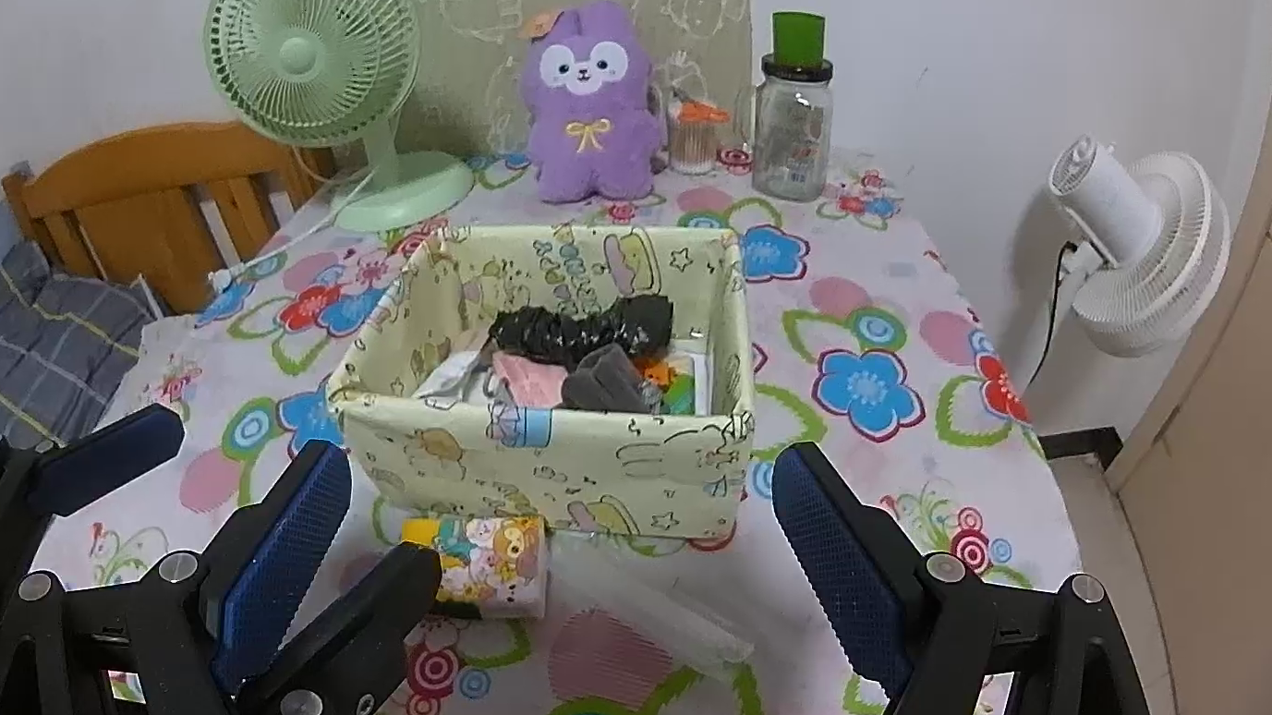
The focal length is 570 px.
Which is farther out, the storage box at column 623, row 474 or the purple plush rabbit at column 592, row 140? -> purple plush rabbit
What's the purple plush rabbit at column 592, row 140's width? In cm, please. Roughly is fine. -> 12
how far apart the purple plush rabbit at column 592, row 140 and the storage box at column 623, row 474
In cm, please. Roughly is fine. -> 38
